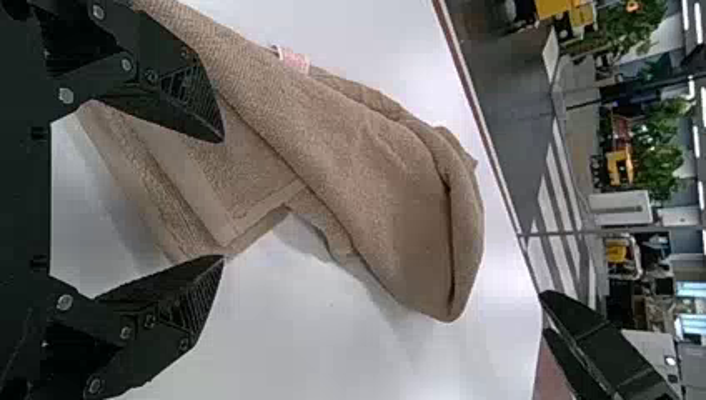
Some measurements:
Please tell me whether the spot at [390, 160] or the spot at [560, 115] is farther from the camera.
The spot at [560, 115]
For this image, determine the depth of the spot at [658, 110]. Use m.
8.924 meters
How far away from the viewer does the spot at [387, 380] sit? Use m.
0.332 meters
